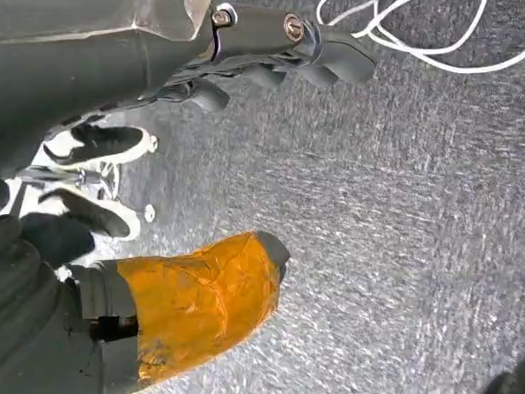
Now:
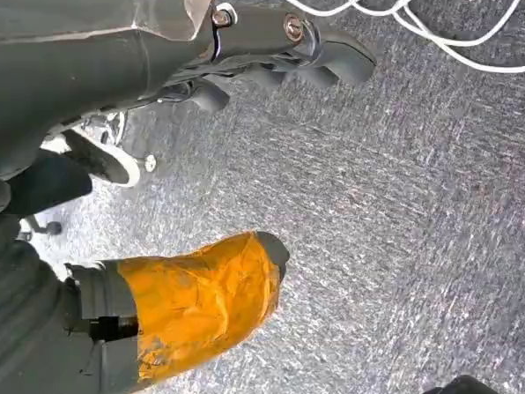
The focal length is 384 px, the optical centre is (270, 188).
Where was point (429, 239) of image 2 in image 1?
[441, 245]
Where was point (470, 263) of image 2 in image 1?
[488, 264]
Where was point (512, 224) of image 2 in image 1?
[522, 217]
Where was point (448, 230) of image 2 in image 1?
[459, 233]
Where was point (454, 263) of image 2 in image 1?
[472, 266]
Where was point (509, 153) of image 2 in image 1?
[505, 148]
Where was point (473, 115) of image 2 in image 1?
[462, 116]
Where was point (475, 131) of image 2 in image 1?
[467, 132]
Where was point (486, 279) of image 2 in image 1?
[508, 278]
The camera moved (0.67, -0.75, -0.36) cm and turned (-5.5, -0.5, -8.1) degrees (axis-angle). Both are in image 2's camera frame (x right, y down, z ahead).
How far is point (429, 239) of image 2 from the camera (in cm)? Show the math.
Match in image 1: (441, 245)
Lens distortion: small
With the camera's turn undone = (441, 245) rotated by (5.5, 0.5, 8.1) degrees = (436, 231)
Parallax in y = 231 - 239 = -8 px, too small to triangulate
Depth by eye ≈ 42.0 cm
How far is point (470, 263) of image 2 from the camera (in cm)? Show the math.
Match in image 1: (488, 264)
Lens distortion: small
With the camera's turn undone = (488, 264) rotated by (5.5, 0.5, 8.1) degrees = (478, 256)
Parallax in x = 478 - 470 = 8 px, too small to triangulate
Depth by eye ≈ 39.5 cm
